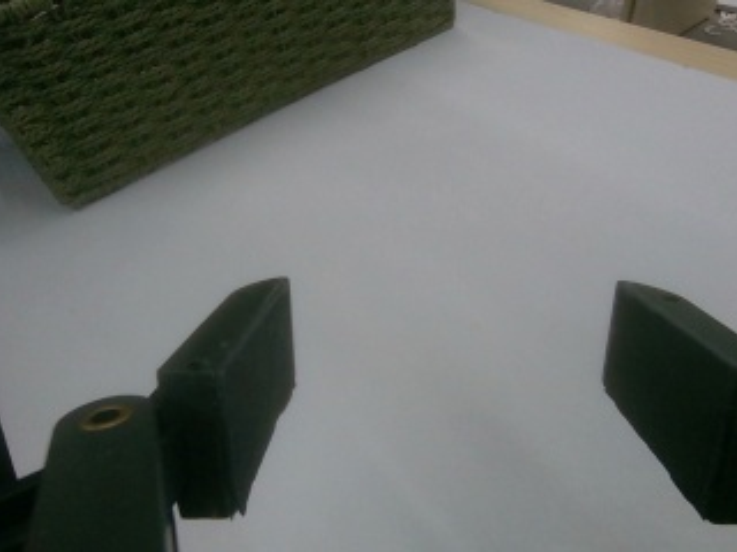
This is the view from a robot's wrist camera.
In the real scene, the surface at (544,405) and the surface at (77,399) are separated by 218 millimeters, point to point.
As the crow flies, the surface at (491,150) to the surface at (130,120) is 244 millimeters.
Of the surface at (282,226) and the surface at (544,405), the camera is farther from the surface at (282,226).
